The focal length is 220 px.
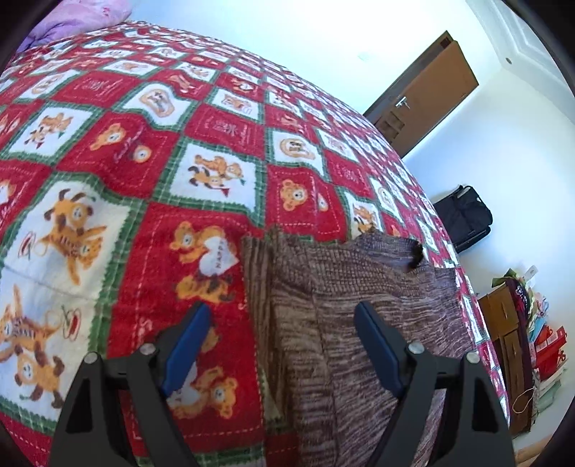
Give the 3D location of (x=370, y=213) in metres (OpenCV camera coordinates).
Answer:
(0.118, -0.041, 0.270)

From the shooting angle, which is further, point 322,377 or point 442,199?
point 442,199

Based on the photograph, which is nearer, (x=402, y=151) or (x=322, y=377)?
(x=322, y=377)

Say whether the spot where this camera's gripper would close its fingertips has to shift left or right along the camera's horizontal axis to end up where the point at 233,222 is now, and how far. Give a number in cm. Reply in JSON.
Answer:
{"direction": "left", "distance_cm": 3.4}

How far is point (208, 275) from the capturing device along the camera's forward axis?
0.13 metres

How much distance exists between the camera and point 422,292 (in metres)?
0.21

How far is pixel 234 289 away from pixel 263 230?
59mm

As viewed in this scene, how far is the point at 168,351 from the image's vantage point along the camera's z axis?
0.07 meters

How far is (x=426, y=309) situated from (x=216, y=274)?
8.51 inches

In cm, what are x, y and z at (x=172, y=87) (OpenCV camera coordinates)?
(-14.7, -21.4, 21.4)

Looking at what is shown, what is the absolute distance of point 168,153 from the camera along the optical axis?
0.16 metres

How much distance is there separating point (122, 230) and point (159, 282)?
4.3cm

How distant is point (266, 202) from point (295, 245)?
5.0cm

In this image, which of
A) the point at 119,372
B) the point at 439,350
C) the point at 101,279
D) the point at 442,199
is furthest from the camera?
the point at 442,199

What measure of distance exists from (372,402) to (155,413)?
0.12 meters

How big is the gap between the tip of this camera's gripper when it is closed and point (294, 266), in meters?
0.03

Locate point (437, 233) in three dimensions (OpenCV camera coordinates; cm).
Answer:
(44.9, -3.3, 51.6)

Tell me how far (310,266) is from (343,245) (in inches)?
1.70

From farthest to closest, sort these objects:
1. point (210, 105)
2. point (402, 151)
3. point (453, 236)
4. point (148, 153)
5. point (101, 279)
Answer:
point (402, 151), point (453, 236), point (210, 105), point (148, 153), point (101, 279)

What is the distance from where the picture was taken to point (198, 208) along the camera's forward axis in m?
0.15

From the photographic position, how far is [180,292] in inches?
4.43

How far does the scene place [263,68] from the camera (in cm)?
54.2

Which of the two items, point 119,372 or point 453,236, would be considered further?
point 453,236

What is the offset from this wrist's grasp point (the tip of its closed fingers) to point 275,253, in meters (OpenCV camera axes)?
(-0.003, -0.029, 0.009)

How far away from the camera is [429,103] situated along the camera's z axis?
1578 millimetres

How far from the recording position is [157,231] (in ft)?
0.41

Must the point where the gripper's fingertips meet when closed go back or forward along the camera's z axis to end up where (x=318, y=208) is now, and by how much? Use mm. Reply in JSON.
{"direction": "forward", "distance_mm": 86}
